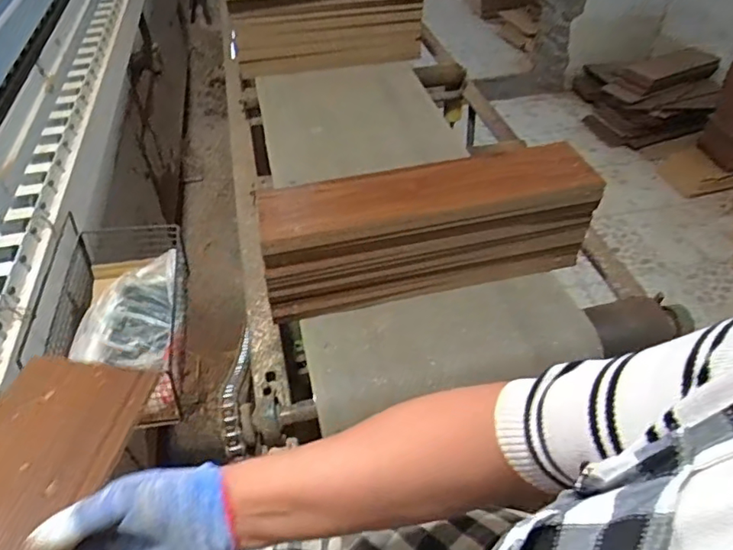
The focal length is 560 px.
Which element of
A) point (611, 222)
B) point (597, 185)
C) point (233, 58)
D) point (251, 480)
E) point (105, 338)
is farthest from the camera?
point (611, 222)

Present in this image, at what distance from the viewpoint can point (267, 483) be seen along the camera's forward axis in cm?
39.2

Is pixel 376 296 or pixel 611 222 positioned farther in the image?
pixel 611 222

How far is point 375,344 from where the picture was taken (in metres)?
0.781

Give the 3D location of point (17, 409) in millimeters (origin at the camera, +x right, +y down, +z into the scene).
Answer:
(-275, 105, 440)

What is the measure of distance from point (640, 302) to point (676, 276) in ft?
4.531

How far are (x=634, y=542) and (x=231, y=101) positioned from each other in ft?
5.428

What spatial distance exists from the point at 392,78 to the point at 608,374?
4.051 feet

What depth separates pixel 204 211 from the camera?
2278mm

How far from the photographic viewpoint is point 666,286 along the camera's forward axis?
1967 mm

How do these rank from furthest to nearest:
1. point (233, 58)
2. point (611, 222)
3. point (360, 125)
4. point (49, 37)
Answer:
1. point (611, 222)
2. point (233, 58)
3. point (360, 125)
4. point (49, 37)

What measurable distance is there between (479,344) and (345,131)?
73.9 cm

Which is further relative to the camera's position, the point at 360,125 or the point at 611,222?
the point at 611,222

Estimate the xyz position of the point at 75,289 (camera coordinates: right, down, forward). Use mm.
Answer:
(-499, 26, 959)

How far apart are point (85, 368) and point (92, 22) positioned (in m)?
0.974

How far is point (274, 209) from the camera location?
778mm

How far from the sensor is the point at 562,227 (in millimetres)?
826

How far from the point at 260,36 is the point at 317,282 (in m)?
0.971

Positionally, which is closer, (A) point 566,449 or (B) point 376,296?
(A) point 566,449

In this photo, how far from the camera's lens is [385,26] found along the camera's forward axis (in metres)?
1.556

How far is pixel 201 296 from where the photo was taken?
188.6 centimetres

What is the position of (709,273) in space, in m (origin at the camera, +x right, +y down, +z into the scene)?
(1.249, -0.004, 2.036)

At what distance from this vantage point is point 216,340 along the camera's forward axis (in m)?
1.829
